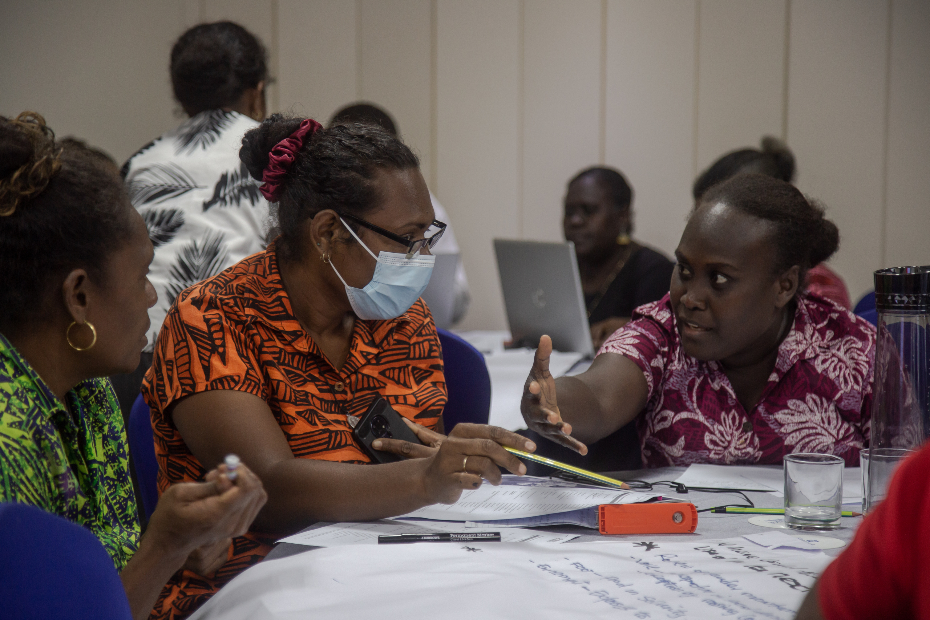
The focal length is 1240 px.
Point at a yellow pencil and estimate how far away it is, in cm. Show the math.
Pixel: (568, 469)
Edge pixels: (504, 448), (629, 487)
Apparent size = √((629 − 504)² + (487 − 448)²) = 131 px
True size ≈ 15.3 cm
Depth = focal length × true size / apparent size = 1240 × 15.3 / 131 = 144.8 cm
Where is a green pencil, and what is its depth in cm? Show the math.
Pixel: (767, 511)
Edge pixels: (713, 509), (860, 513)
Apparent size = √((860 − 713)² + (513 − 509)²) = 147 px
True size ≈ 16.8 cm
Depth = focal length × true size / apparent size = 1240 × 16.8 / 147 = 141.7 cm
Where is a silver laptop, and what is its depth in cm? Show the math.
Pixel: (543, 294)
Edge pixels: (516, 241), (587, 356)
Apparent size = √((587 − 516)² + (356 − 241)²) = 135 px
True size ≈ 28.7 cm
Depth = focal length × true size / apparent size = 1240 × 28.7 / 135 = 263.6 cm
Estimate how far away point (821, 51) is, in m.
3.410
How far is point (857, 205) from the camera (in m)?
3.449
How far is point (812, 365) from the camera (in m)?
1.705
